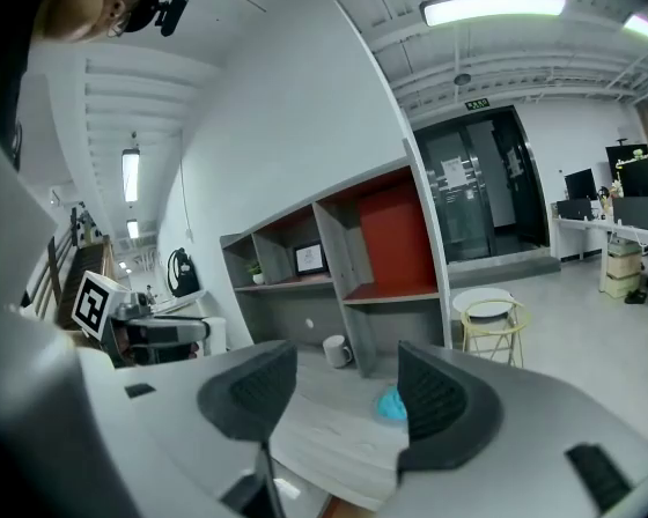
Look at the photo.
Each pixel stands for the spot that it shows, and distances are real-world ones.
(1) What is the direct line distance between the spot at x=381, y=345 and the spot at x=306, y=248?
Solution: 18.0 in
(2) The spot at x=216, y=119 from the spot at x=200, y=242, distance?
Solution: 39.4 in
(3) Am I right that the spot at x=306, y=248 is closer to the camera than the spot at x=216, y=119, or not? (Y/N)
Solution: Y
(4) How much depth separates the spot at x=200, y=242 from the spot at x=469, y=146?
Solution: 22.6 in
(5) Does the camera see the spot at x=387, y=138 from a shorter distance than the spot at x=381, y=345? (Y/N)
Solution: Y
(6) For the log: distance between the spot at x=372, y=370 and the spot at x=387, y=138?
Solution: 29.1 in
(7) Give me the depth of the spot at x=372, y=370.
Solution: 20.4 in
